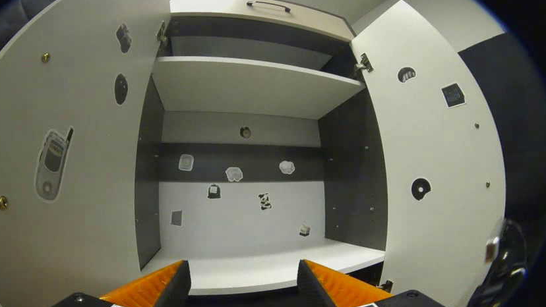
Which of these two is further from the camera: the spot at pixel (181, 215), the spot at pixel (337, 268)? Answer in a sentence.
Of the pair the spot at pixel (181, 215) and the spot at pixel (337, 268), the one farther out is the spot at pixel (181, 215).
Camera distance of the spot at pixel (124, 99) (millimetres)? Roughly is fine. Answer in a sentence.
The range from the camera to the spot at pixel (124, 99) is 198 mm.
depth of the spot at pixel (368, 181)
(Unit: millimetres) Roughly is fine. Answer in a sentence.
The range from the camera to the spot at pixel (368, 181) is 460 mm.
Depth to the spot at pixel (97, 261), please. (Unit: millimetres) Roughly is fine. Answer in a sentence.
From the viewpoint of this photo, the spot at pixel (97, 261) is 110 mm away.
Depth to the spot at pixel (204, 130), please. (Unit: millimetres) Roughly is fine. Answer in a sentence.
Along the camera's viewing axis, the spot at pixel (204, 130) is 554 mm out.
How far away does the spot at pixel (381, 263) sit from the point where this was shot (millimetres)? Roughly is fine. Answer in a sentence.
As far as I can tell, the spot at pixel (381, 263) is 360 mm from the camera.
